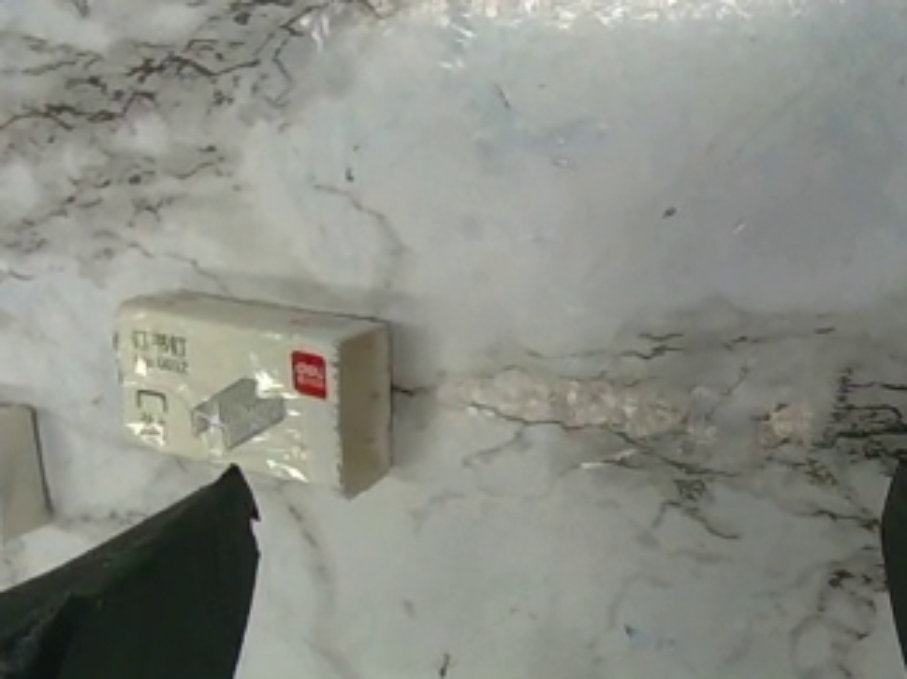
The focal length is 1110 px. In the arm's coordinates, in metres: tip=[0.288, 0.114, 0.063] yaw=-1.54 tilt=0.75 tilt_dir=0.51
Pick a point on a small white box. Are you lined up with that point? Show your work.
Small white box: pixel (276, 391)
Spot straight below the gripper: (688, 416)
Error right in the image ≈ -0.076 m
Error up in the image ≈ 0.001 m
Image right, in the arm's axes = (cos(yaw), sin(yaw)) = (cos(-1.54), sin(-1.54)) = (0.031, -1.000)
Image up, in the arm's axes = (-sin(yaw), cos(yaw)) = (1.000, 0.031)
Move = error right · image right + error up · image up = -0.076 · (0.031, -1.000) + 0.001 · (1.000, 0.031) = (-0.001, 0.076) m
Target = tip + move = (0.288, 0.114) + (-0.001, 0.076) = (0.287, 0.190) m
Length of the move = √((-0.001)² + 0.076²) = 0.076 m
Lined up (within 0.02 m)? 0.076 ≥ 0.02, so no
